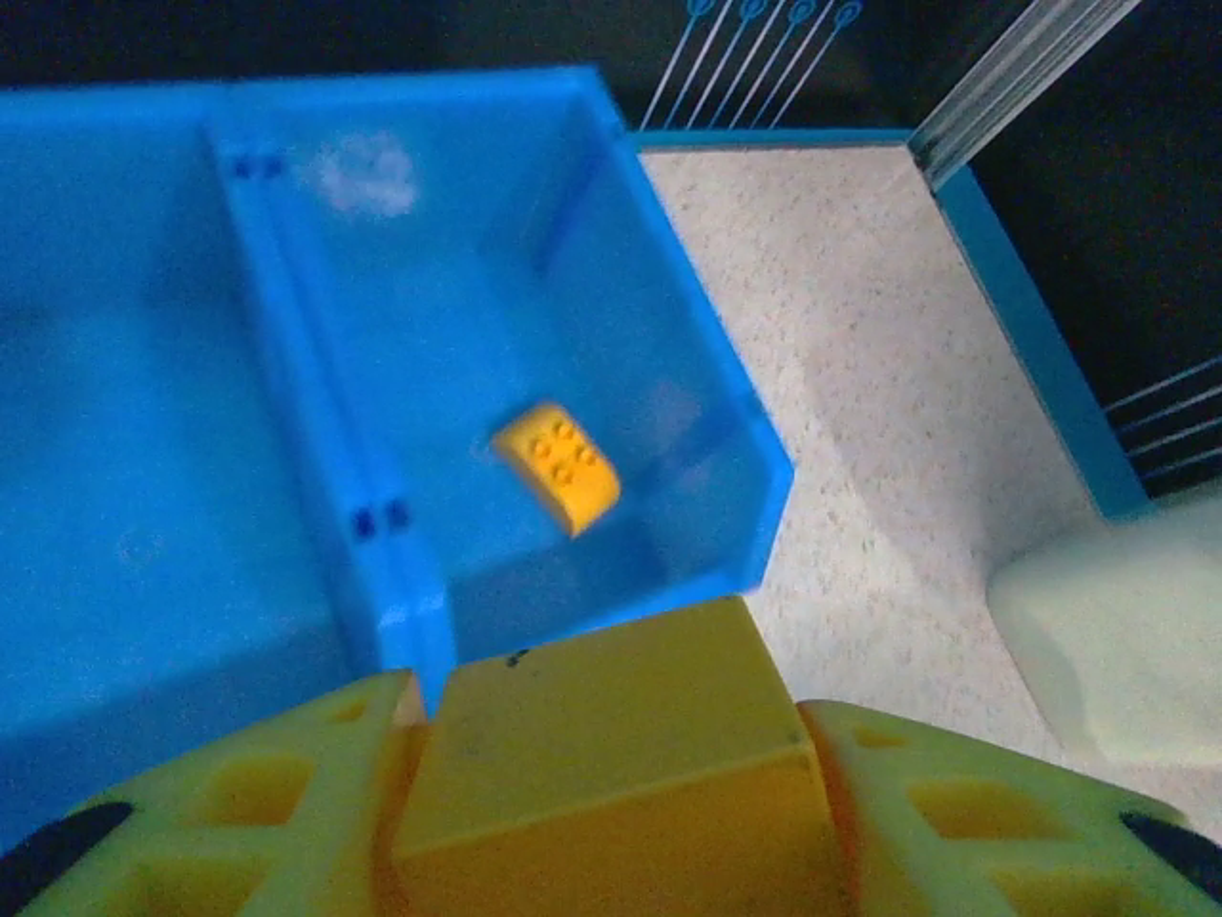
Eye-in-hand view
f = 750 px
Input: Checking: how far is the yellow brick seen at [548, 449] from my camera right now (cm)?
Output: ~35cm.
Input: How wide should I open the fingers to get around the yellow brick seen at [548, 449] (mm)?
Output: ~36mm.
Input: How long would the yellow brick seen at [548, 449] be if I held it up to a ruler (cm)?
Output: ~6cm.
